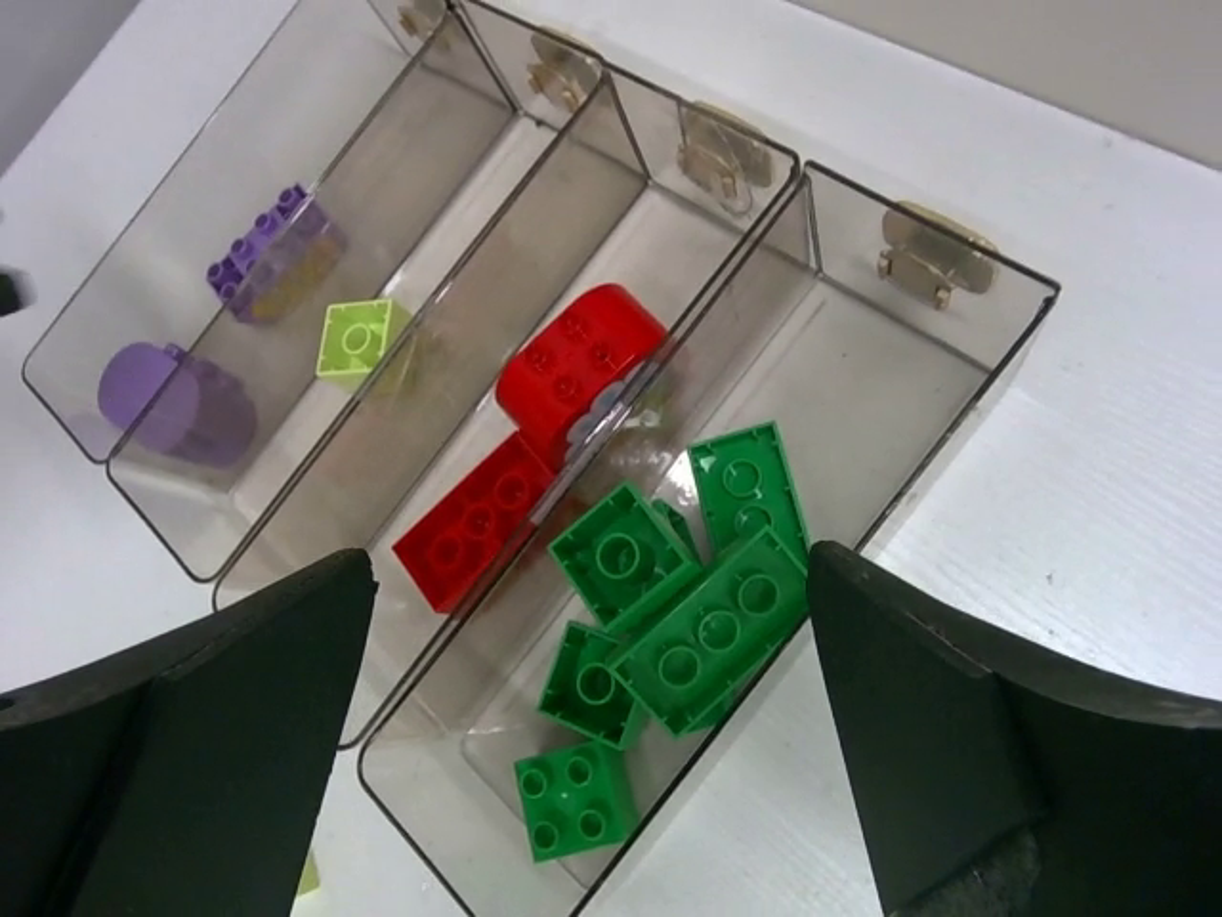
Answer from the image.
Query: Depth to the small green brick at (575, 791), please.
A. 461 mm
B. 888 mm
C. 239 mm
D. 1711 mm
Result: C. 239 mm
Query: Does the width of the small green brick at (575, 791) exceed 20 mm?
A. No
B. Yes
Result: B. Yes
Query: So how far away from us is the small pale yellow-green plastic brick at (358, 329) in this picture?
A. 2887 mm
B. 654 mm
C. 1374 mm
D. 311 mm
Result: D. 311 mm
